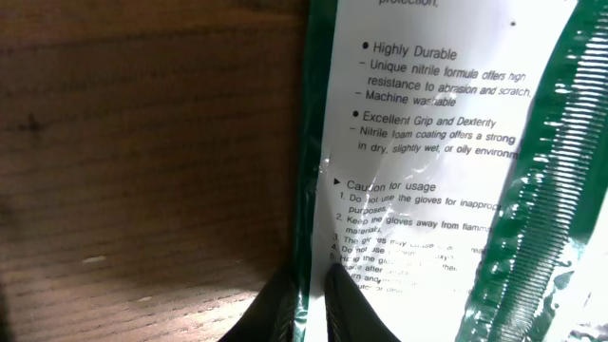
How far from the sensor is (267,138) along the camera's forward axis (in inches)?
3.13

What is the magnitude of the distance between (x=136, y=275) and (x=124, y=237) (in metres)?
0.01

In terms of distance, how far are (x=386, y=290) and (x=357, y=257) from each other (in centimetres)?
1.7

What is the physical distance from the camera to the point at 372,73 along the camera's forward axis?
0.07m

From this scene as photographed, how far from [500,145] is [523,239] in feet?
0.10

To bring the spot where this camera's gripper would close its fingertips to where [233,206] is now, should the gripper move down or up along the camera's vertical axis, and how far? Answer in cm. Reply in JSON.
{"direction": "up", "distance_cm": 2.4}

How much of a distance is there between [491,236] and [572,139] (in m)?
0.03

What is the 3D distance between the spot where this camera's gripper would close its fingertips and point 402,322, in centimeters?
3.8

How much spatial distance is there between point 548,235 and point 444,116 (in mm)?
51

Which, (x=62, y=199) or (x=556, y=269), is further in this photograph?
(x=556, y=269)

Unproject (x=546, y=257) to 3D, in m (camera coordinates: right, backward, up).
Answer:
(0.073, -0.092, -0.026)

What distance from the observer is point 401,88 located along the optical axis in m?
0.07

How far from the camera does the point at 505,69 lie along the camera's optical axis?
0.241ft

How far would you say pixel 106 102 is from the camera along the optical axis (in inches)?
2.68

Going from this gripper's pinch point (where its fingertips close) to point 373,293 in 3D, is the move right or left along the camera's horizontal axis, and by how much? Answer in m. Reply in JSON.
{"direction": "right", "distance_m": 0.022}

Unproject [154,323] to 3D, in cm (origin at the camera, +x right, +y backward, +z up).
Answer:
(-4.4, -8.9, -4.4)

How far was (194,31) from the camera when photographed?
68mm

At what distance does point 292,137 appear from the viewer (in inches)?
3.18

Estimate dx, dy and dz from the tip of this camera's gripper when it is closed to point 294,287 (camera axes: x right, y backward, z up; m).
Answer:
(-0.003, 0.000, -0.002)

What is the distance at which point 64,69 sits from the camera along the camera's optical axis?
0.06 m

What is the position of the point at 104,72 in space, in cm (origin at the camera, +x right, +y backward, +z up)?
(-4.4, -6.6, 2.1)

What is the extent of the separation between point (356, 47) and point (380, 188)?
36 mm

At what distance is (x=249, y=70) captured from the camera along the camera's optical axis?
73 millimetres
